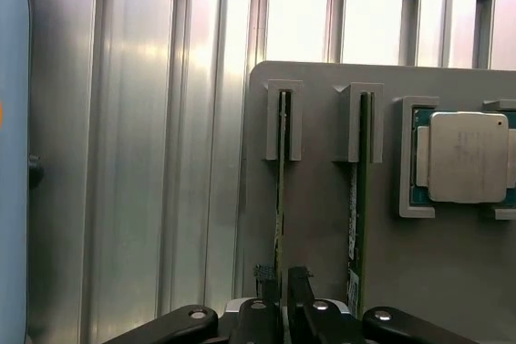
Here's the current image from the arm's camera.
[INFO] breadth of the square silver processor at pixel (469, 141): 3.8 cm.
